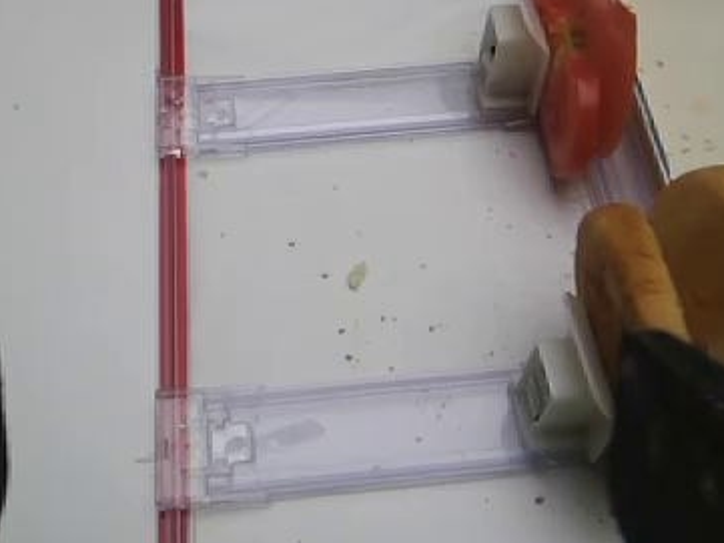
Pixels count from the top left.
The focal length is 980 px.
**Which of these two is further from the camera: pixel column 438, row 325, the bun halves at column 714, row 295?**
pixel column 438, row 325

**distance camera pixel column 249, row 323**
36.0 centimetres

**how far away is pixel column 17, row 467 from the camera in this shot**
33.3 centimetres

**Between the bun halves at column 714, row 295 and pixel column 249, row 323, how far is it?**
15.8 centimetres

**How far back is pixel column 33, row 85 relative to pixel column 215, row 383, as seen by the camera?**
6.0 centimetres

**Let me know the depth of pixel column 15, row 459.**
33.5 centimetres

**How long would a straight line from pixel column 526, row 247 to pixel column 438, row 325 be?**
4.8 centimetres

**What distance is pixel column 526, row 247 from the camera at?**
37.7 centimetres

